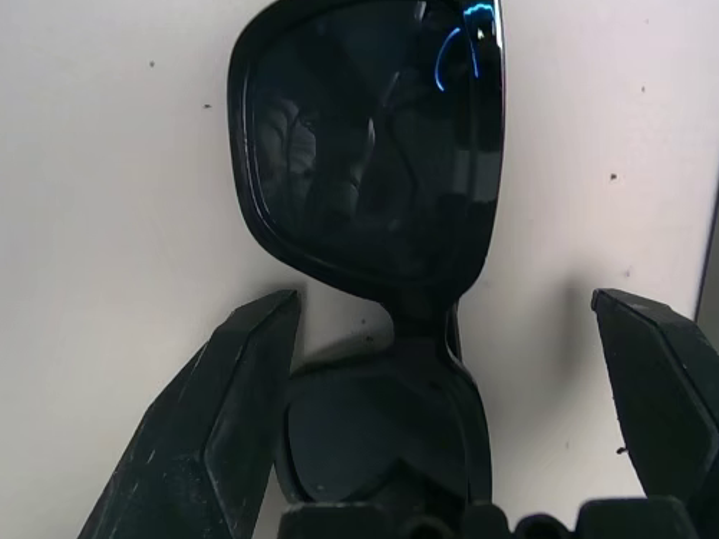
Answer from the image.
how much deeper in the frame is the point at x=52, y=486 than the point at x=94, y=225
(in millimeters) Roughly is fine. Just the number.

25

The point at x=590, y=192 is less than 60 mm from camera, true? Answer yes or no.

no

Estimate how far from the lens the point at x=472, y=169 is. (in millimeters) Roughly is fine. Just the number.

116

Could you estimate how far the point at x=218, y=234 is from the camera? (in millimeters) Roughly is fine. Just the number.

133

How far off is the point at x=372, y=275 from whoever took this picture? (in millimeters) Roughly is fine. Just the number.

125

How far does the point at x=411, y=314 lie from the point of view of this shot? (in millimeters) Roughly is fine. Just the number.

128

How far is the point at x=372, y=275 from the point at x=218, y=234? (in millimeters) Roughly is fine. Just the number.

38

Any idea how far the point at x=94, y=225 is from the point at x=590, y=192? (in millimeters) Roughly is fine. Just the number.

121

